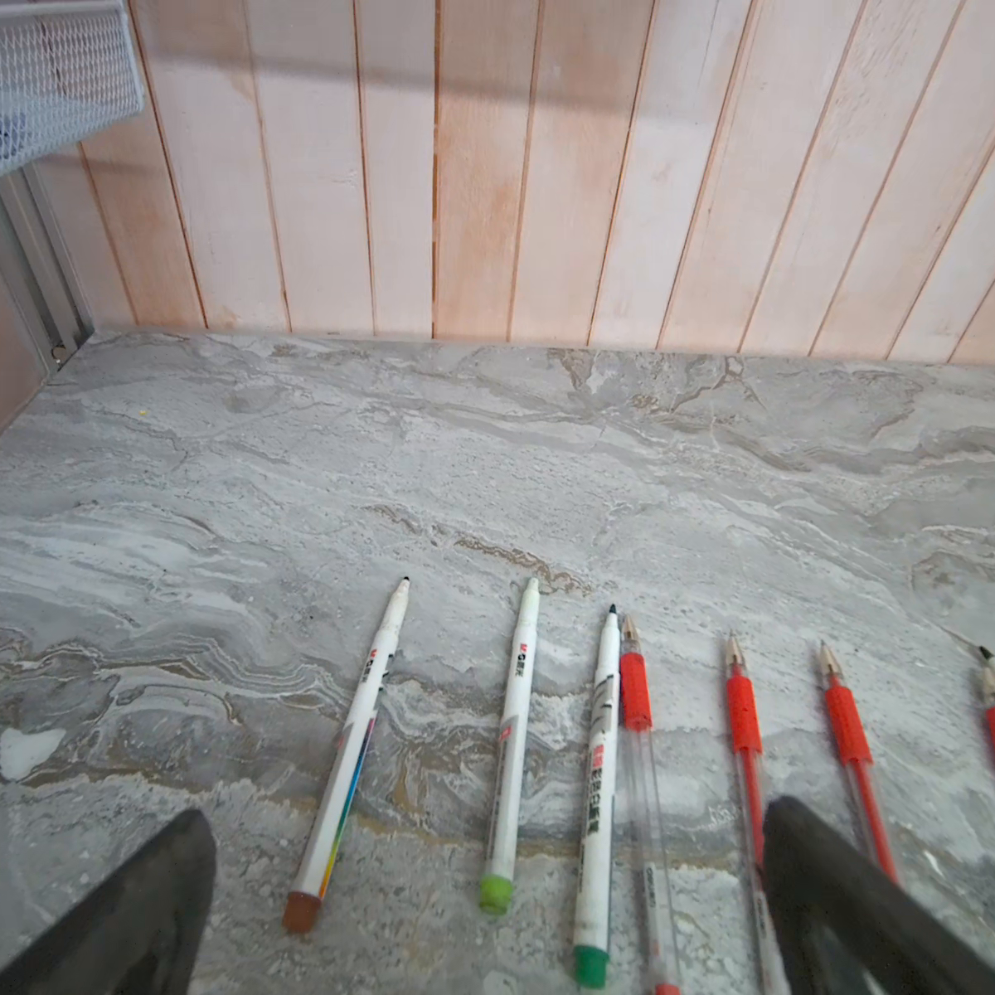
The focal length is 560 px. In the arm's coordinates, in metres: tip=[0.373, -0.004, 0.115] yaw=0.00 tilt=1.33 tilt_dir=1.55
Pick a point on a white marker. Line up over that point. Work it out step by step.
White marker: pixel (522, 654)
Going straight down, the gripper lands at: (468, 982)
Error right in the image ≈ 0.020 m
Error up in the image ≈ 0.100 m
Image right, in the arm's axes = (cos(yaw), sin(yaw)) = (cos(0.00), sin(0.00)) = (1.000, 0.000)
Image up, in the arm's axes = (-sin(yaw), cos(yaw)) = (0.000, 1.000)
Move = error right · image right + error up · image up = 0.020 · (1.000, 0.000) + 0.100 · (0.000, 1.000) = (0.020, 0.100) m
Target = tip + move = (0.373, -0.004) + (0.020, 0.100) = (0.393, 0.096) m
Length of the move = √(0.020² + 0.100²) = 0.102 m
Lined up already (within 0.02 m)? 0.102 ≥ 0.02, so no
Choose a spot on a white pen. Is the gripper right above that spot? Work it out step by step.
White pen: pixel (307, 893)
Going straight down, the gripper lands at: (468, 982)
Error right in the image ≈ -0.049 m
Error up in the image ≈ 0.018 m
Image right, in the arm's axes = (cos(yaw), sin(yaw)) = (cos(0.00), sin(0.00)) = (1.000, 0.000)
Image up, in the arm's axes = (-sin(yaw), cos(yaw)) = (0.000, 1.000)
Move = error right · image right + error up · image up = -0.049 · (1.000, 0.000) + 0.018 · (0.000, 1.000) = (-0.049, 0.018) m
Target = tip + move = (0.373, -0.004) + (-0.049, 0.018) = (0.324, 0.014) m
Length of the move = √((-0.049)² + 0.018²) = 0.052 m
Lined up (within 0.02 m)? 0.052 ≥ 0.02, so no
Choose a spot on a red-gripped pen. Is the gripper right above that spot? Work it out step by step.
Red-gripped pen: pixel (854, 751)
Going straight down, the gripper lands at: (468, 982)
Error right in the image ≈ 0.146 m
Error up in the image ≈ 0.066 m
Image right, in the arm's axes = (cos(yaw), sin(yaw)) = (cos(0.00), sin(0.00)) = (1.000, 0.000)
Image up, in the arm's axes = (-sin(yaw), cos(yaw)) = (0.000, 1.000)
Move = error right · image right + error up · image up = 0.146 · (1.000, 0.000) + 0.066 · (0.000, 1.000) = (0.146, 0.066) m
Target = tip + move = (0.373, -0.004) + (0.146, 0.066) = (0.519, 0.062) m
Length of the move = √(0.146² + 0.066²) = 0.160 m
Lined up (within 0.02 m)? 0.160 ≥ 0.02, so no
